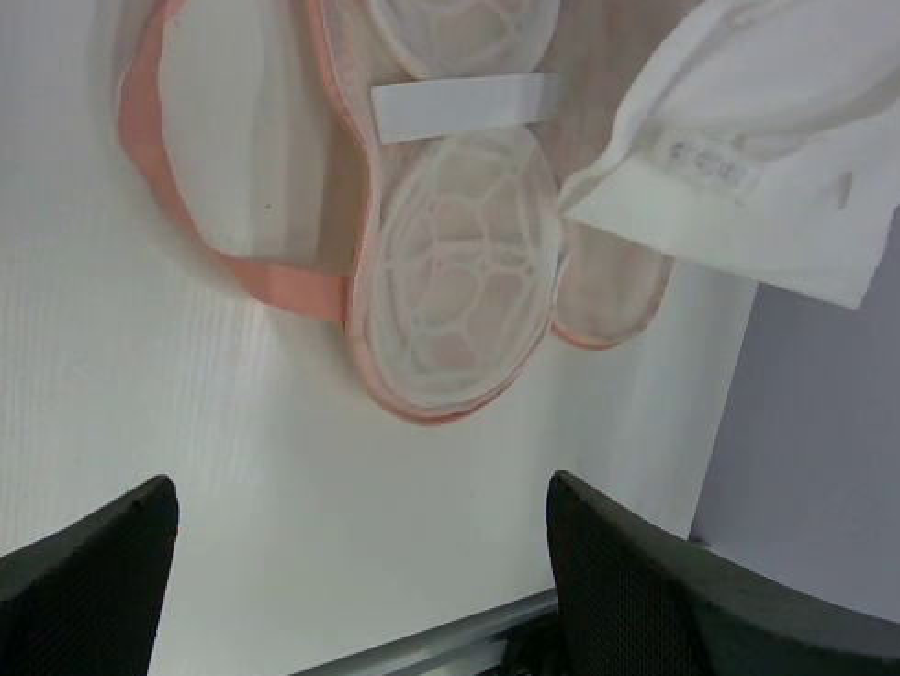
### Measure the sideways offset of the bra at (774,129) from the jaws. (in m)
I'd say 0.181 m to the right.

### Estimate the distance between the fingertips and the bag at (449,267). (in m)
Around 0.253 m to the bag at (449,267).

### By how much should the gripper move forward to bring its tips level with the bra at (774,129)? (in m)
0.206 m.

